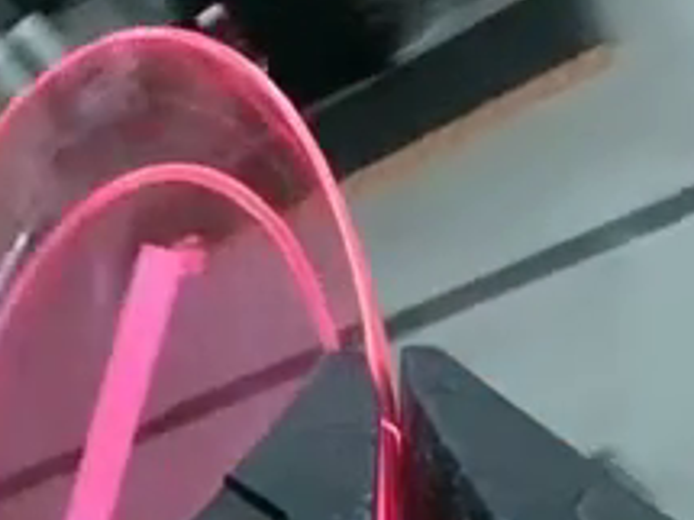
| far object point column 679, row 463 vs point column 317, row 224 | point column 679, row 463 |
| lens-to-point column 476, row 318 distance | 1.99 m |
| point column 398, row 411 observed depth | 0.09 m |
| distance from camera to point column 576, row 43 | 2.47 m |
